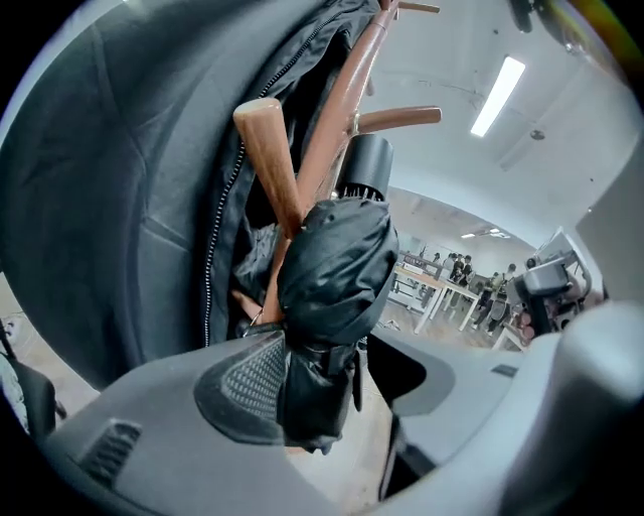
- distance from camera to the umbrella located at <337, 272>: 8.9 cm.
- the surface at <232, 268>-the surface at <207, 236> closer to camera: The surface at <207, 236>.
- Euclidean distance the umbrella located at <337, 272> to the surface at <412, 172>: 364.5 cm.
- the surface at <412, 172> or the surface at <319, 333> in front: The surface at <319, 333>.
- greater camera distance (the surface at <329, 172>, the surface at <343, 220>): The surface at <329, 172>.
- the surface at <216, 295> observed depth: 11.2 cm.
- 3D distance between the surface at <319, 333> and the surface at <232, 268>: 10.6 cm.
